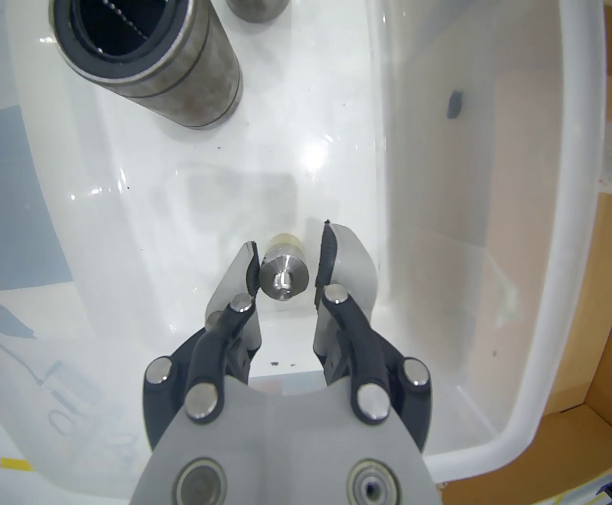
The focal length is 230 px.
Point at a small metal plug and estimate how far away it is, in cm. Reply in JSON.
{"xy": [282, 276], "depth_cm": 10.7}
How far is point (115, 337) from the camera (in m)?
0.17
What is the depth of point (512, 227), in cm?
6.7
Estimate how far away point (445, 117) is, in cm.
9.0
